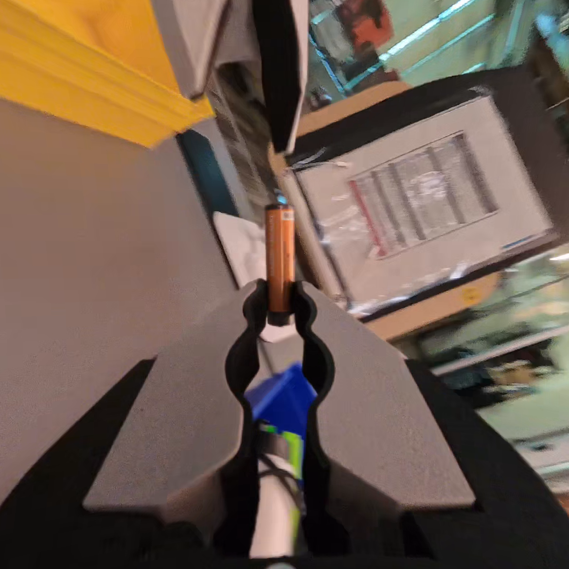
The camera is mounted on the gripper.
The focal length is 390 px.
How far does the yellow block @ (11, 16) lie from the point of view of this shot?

Looks like 285 mm.

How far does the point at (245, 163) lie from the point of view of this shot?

Looks like 3191 mm.

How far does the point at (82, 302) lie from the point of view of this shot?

Looks like 343 mm.

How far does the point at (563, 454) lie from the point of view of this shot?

Looks like 3484 mm.

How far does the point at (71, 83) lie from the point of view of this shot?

Looks like 365 mm.

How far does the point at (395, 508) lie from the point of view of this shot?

Looks like 60 mm.

